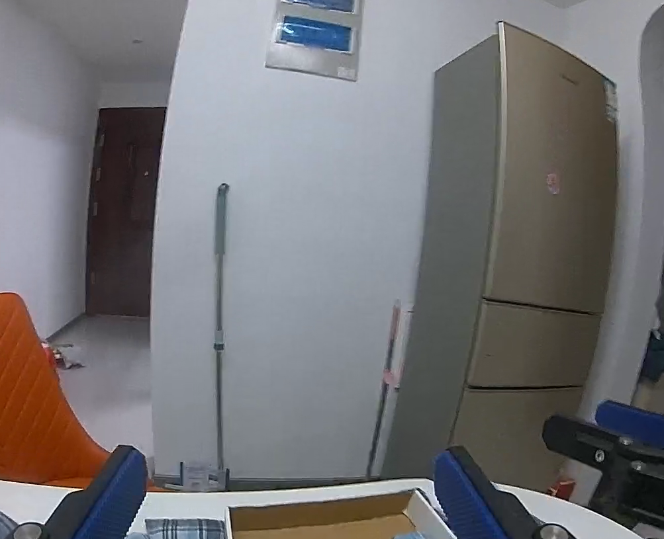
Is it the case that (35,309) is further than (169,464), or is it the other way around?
(35,309)

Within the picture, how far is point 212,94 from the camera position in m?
1.289

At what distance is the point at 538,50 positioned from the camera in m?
0.986

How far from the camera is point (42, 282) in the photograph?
264.8 cm

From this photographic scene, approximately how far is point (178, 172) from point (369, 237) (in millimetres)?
709

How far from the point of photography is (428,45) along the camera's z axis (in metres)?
1.441

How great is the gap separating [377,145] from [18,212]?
7.917ft

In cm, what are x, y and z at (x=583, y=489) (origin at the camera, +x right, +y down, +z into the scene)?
(115.5, 89.9, 135.3)

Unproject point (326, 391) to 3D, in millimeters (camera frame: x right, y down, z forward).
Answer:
(-17, 462, 1502)

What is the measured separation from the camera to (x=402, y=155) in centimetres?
146.7

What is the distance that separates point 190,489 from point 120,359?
170.8cm

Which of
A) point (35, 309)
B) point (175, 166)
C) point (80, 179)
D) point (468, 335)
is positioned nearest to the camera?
point (468, 335)

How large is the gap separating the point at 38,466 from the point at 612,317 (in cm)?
195.4

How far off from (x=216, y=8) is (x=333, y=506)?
61.61 inches

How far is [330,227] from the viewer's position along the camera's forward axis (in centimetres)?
143.9

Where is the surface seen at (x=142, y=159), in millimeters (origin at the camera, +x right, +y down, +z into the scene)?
(-1806, -1146, 3582)

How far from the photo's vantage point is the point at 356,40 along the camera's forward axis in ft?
4.507

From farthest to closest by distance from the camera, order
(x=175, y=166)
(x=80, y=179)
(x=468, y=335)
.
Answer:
1. (x=80, y=179)
2. (x=175, y=166)
3. (x=468, y=335)

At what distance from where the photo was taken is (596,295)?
1.133 m

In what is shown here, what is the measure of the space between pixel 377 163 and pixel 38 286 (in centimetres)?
270.9

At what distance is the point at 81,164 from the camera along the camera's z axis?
3.285 metres

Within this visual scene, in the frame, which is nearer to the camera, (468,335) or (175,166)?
(468,335)

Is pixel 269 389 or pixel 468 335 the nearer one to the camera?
pixel 468 335
